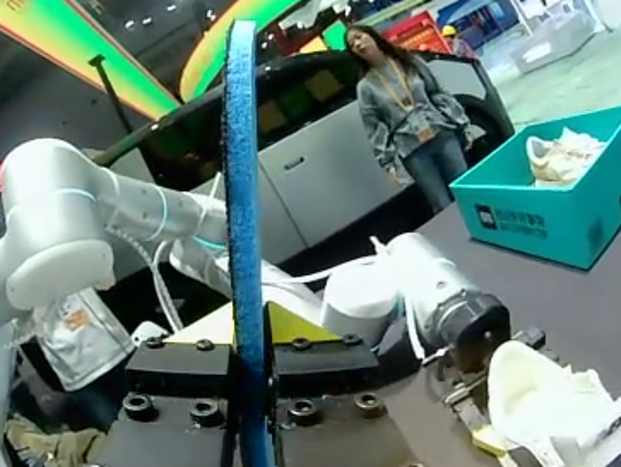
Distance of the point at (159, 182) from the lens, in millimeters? 2639 millimeters.
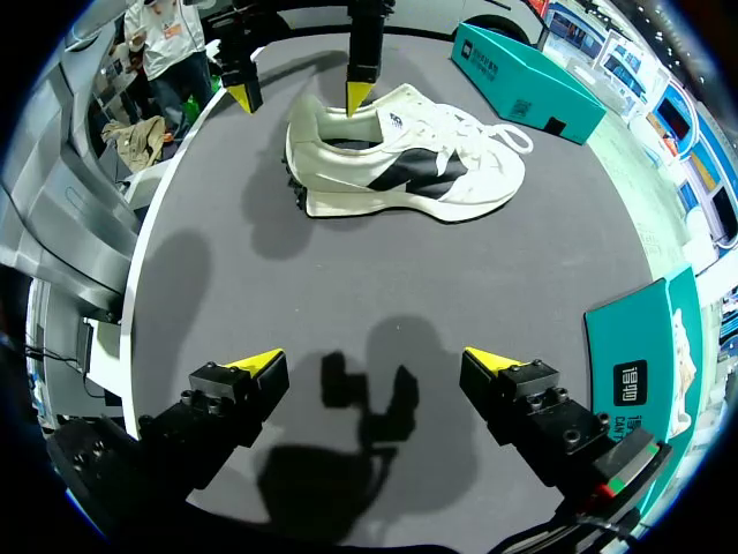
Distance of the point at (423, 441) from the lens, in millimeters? 184 millimeters.
